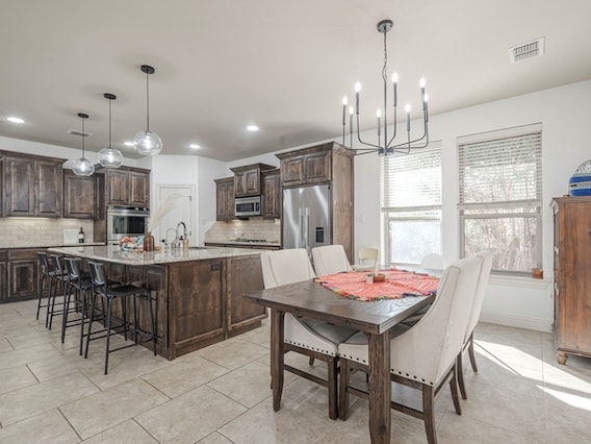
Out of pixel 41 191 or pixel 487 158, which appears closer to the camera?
pixel 487 158

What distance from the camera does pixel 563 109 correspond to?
11.1 ft

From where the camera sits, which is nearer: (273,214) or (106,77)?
(106,77)

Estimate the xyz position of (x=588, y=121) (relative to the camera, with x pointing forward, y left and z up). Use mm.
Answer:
(3237, -3130, 1072)

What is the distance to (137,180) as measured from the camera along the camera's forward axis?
6.72 m

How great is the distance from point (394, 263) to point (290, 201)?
76.2 inches

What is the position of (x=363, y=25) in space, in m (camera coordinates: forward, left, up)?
(2.43, -0.53, 1.52)

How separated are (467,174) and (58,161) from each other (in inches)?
265

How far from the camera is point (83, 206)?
245 inches

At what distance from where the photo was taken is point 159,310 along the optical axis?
3008 millimetres

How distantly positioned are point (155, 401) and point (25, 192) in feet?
17.0

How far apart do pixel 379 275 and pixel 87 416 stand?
7.16 feet

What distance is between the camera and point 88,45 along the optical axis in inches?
108

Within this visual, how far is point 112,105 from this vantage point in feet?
13.5

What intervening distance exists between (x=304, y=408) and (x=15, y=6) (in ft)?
11.2

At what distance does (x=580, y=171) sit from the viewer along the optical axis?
9.13ft

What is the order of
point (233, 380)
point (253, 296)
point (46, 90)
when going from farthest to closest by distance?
point (46, 90), point (233, 380), point (253, 296)

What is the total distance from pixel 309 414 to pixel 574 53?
3752 mm

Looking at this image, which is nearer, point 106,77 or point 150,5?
point 150,5

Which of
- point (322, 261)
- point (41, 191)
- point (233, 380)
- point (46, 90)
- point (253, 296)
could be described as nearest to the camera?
point (253, 296)

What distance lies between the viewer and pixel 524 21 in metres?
2.34

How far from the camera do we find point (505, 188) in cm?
385

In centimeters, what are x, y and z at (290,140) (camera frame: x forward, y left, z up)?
(573, 8, 148)
